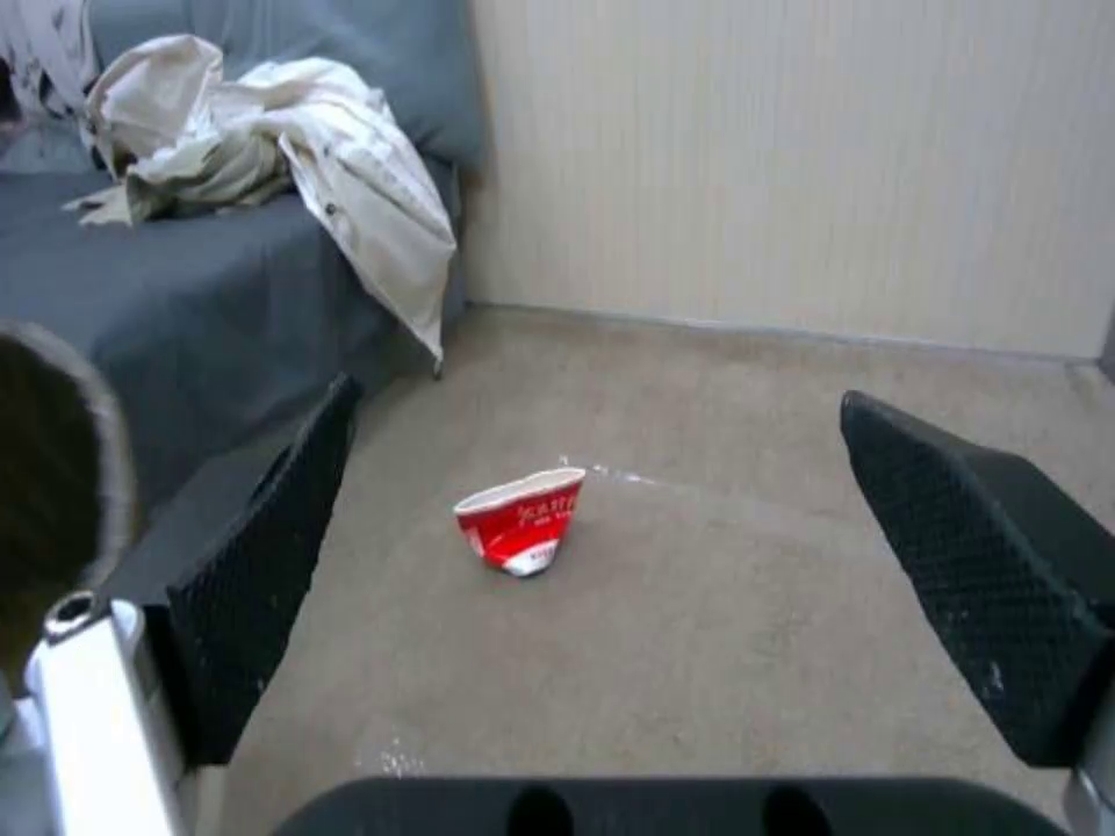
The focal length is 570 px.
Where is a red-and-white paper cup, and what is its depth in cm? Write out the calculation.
Position in the image: (512, 524)
Opposite edges: (470, 545), (574, 510)
Size in pixels = √((574 - 470)² + (545 - 510)²) = 110 px
True size ≈ 13.2 cm
Distance from the camera = focal length × true size / size in pixels = 570 × 13.2 / 110 = 68.4 cm
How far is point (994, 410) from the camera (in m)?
0.84
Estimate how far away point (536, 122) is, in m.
1.11
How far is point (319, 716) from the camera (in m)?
0.57
